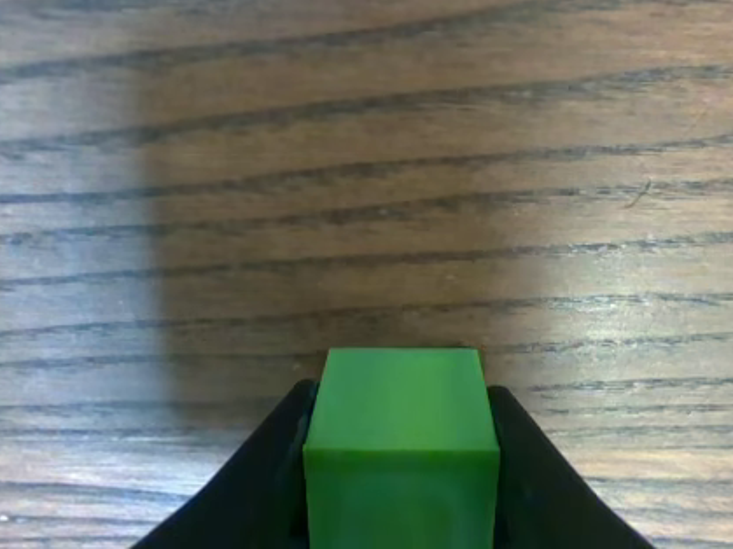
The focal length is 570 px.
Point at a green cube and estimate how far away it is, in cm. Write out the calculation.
Position in the image: (403, 441)
Edge pixels: (305, 448), (497, 448)
Size in pixels = 497 - 305 = 192 px
Physical size ≈ 2.5 cm
Distance = focal length * physical size / size in pixels = 570 * 2.5 / 192 = 7.4 cm
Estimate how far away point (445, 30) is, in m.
0.085
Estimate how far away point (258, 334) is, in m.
0.100
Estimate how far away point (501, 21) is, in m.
0.085
